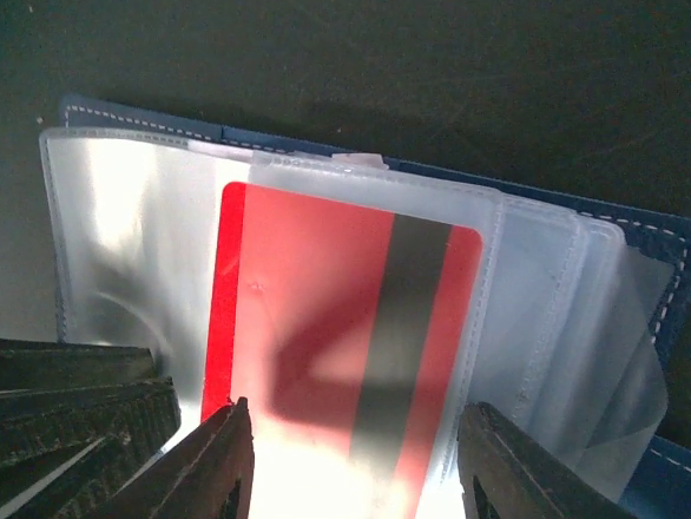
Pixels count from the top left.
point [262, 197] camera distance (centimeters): 9.5
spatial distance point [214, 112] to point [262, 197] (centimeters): 3.8
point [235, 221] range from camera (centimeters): 9.7
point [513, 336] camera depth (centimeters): 8.6
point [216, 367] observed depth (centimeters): 10.5
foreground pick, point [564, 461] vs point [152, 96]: point [564, 461]
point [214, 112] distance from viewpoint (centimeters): 11.8
